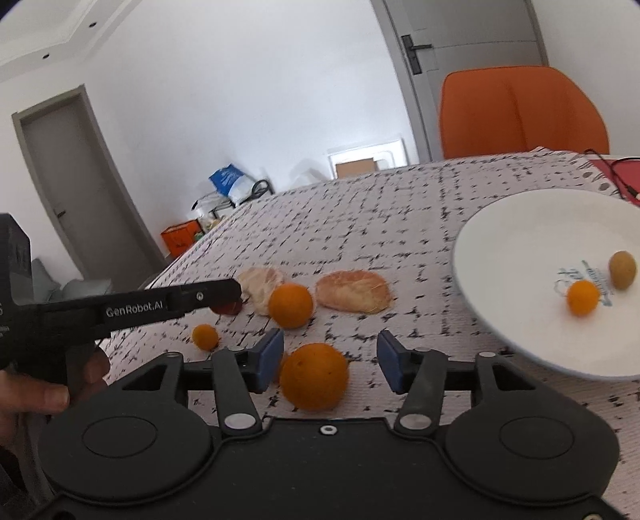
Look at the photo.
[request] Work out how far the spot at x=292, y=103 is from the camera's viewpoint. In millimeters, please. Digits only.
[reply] 1623
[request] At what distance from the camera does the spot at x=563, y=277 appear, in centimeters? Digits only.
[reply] 17.5
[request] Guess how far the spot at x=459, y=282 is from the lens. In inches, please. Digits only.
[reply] 6.6
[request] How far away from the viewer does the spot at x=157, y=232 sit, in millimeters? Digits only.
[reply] 2487
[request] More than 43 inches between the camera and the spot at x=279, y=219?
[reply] no
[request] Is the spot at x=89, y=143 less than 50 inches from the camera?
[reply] no
